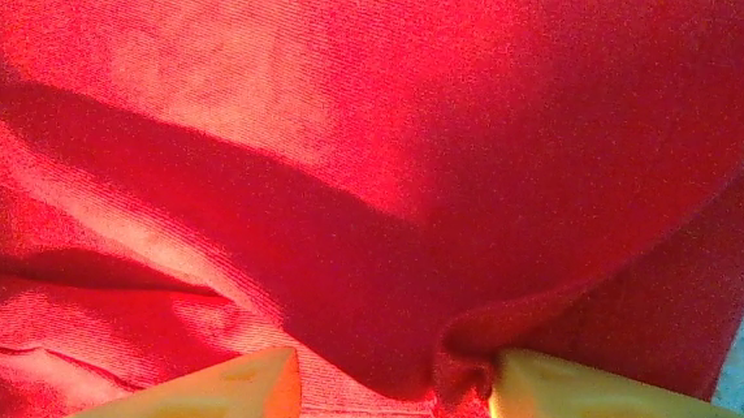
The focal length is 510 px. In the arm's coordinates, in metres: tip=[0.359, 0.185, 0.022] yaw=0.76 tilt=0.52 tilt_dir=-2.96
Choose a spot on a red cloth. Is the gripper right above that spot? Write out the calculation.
Red cloth: pixel (403, 124)
Going straight down, the gripper lands at: (401, 367)
Error right in the image: about -0.003 m
Error up in the image: about 0.044 m
Image right, in the arm's axes = (cos(yaw), sin(yaw)) = (cos(0.76), sin(0.76)) = (0.725, 0.689)
Image up, in the arm's axes = (-sin(yaw), cos(yaw)) = (-0.689, 0.725)
Move = error right * image right + error up * image up = -0.003 * (0.725, 0.689) + 0.044 * (-0.689, 0.725) = (-0.032, 0.030) m
Goal = tip + move = (0.359, 0.185) + (-0.032, 0.030) = (0.327, 0.215) m
Distance to move = sqrt((-0.032)^2 + 0.030^2) = 0.044 m
Lined up (within 0.02 m)? 0.044 >= 0.02, so no
